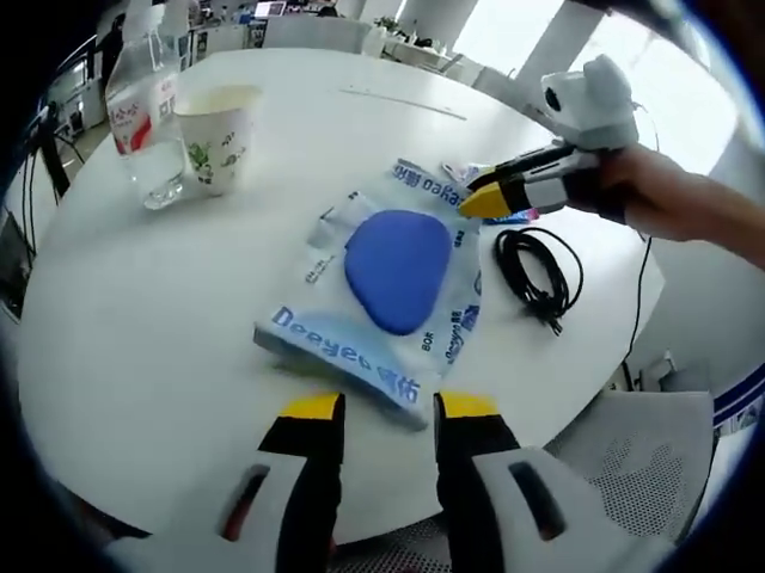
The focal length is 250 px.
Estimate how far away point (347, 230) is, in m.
0.18
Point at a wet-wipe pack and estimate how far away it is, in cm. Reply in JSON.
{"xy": [378, 301], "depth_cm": 15.4}
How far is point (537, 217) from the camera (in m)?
0.30
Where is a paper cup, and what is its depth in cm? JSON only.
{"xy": [216, 118], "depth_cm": 10.7}
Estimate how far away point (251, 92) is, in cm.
13.0
